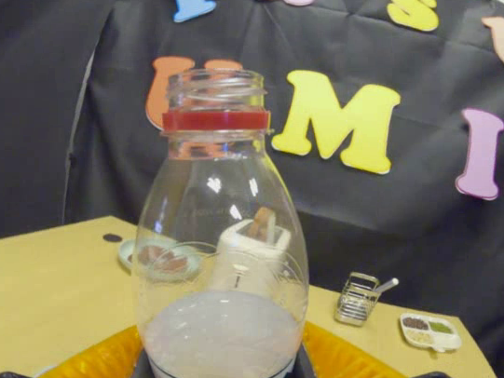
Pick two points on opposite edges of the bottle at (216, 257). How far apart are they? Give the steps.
Actual size ≈ 5.8 cm
Endpoints: (132, 261), (305, 254)
Apparent size = √((305 - 132)² + (261 - 254)²) = 173 px
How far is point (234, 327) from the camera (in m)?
0.089
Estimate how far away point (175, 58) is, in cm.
97.3
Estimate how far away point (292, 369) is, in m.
0.108
